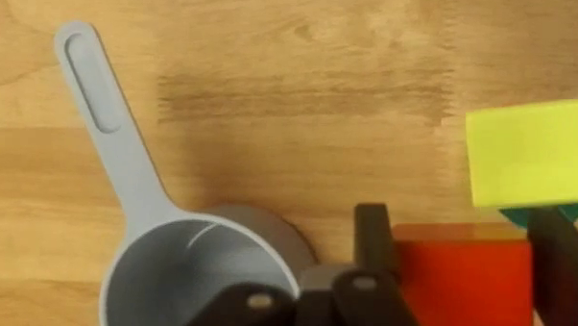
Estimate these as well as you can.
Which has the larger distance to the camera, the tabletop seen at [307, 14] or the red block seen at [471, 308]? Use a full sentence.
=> For the tabletop seen at [307, 14] versus the red block seen at [471, 308], the deeper object is the tabletop.
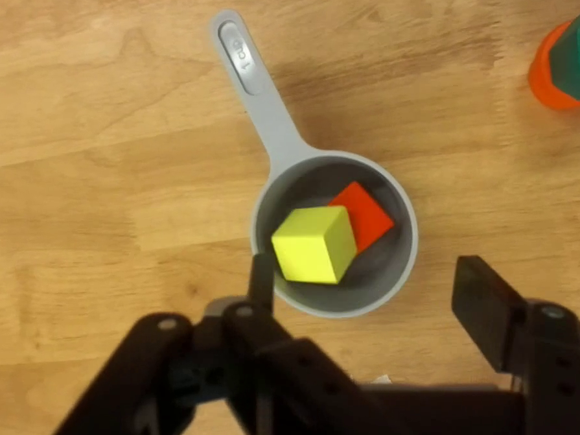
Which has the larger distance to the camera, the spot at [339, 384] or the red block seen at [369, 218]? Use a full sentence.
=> For the spot at [339, 384] versus the red block seen at [369, 218], the deeper object is the red block seen at [369, 218].
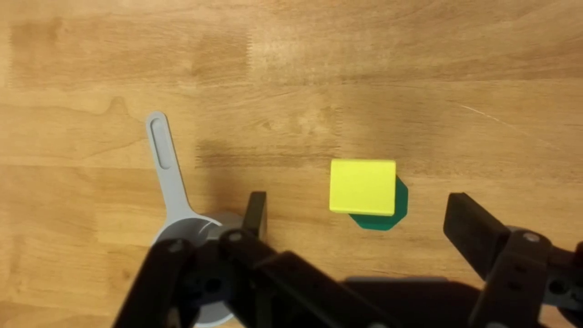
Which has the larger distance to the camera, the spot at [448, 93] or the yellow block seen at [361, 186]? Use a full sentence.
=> For the spot at [448, 93] versus the yellow block seen at [361, 186], the deeper object is the spot at [448, 93].
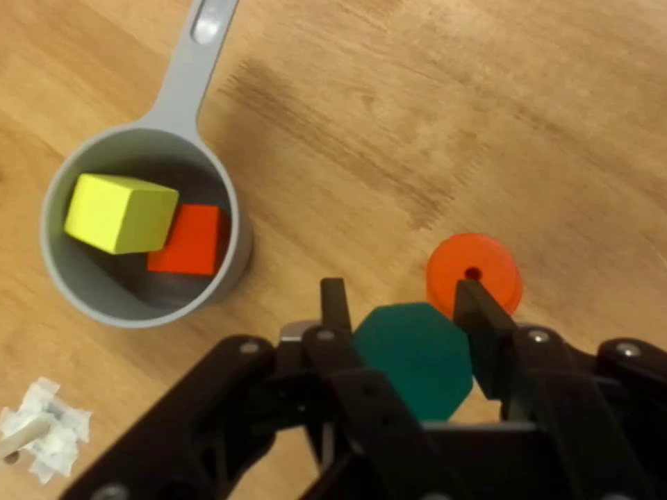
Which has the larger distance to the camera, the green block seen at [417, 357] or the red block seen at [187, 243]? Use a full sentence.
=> For the green block seen at [417, 357] versus the red block seen at [187, 243], the deeper object is the red block.
